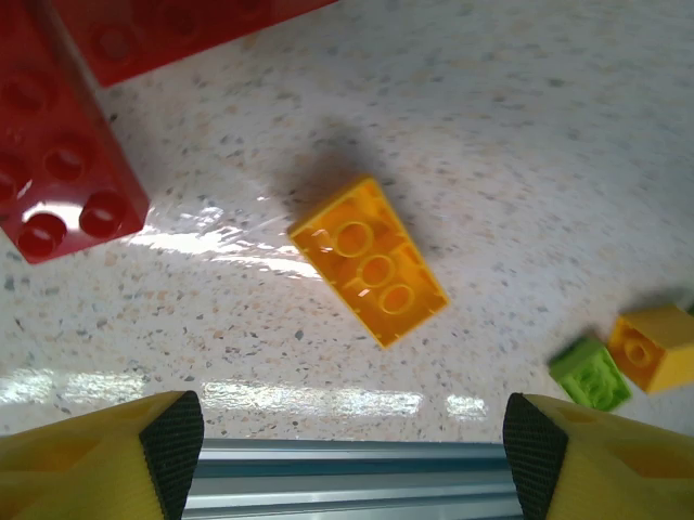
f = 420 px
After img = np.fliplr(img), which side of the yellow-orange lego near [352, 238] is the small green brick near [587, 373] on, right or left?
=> left
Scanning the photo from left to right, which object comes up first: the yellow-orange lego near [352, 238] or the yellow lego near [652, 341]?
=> the yellow-orange lego
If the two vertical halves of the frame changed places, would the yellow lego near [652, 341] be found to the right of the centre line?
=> no
